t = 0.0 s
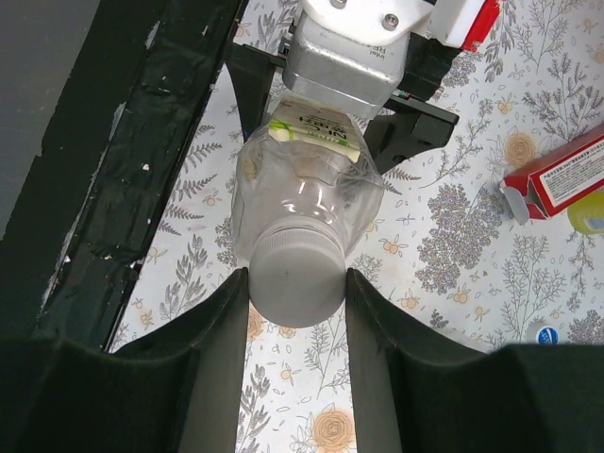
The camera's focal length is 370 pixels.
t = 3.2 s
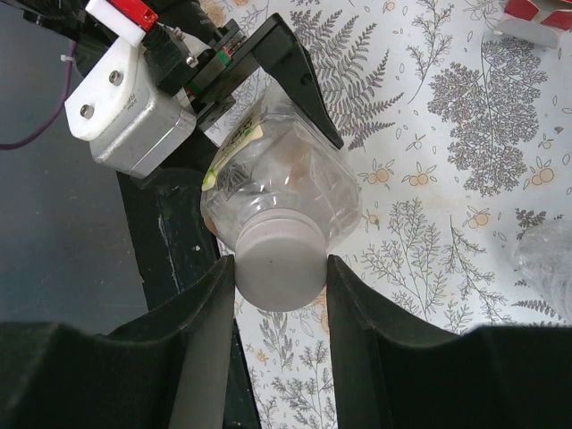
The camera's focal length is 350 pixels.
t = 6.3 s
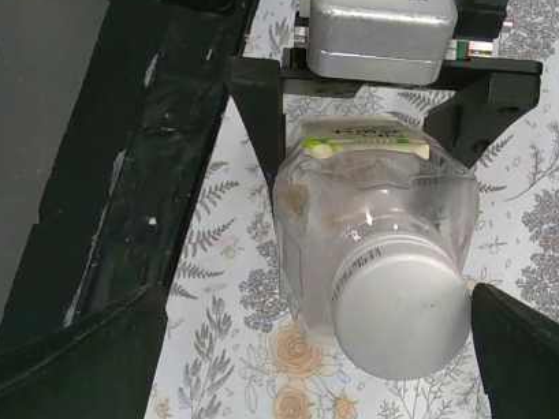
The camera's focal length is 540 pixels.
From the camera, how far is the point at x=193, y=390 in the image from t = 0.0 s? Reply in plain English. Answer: Roughly 6.3 cm.
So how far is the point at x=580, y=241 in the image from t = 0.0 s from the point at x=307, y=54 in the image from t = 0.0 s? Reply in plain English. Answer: Close to 44.4 cm.
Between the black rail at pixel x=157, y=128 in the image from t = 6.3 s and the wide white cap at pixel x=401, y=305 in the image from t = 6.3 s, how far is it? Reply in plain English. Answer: 35.1 cm or so.
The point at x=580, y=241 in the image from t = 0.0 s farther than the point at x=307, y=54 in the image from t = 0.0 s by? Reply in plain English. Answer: Looks like 29.7 cm.
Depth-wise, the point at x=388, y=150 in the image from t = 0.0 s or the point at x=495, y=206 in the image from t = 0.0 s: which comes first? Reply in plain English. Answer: It's the point at x=388, y=150 in the image from t = 0.0 s.
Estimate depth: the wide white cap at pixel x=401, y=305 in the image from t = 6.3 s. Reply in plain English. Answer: 14.4 cm, roughly.
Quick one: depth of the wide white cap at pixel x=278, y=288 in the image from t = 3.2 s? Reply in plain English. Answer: The depth is 14.2 cm.
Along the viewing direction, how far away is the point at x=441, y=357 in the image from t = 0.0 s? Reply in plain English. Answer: Around 6.5 cm.
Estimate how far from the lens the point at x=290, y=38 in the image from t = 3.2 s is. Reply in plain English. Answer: Close to 17.3 cm.
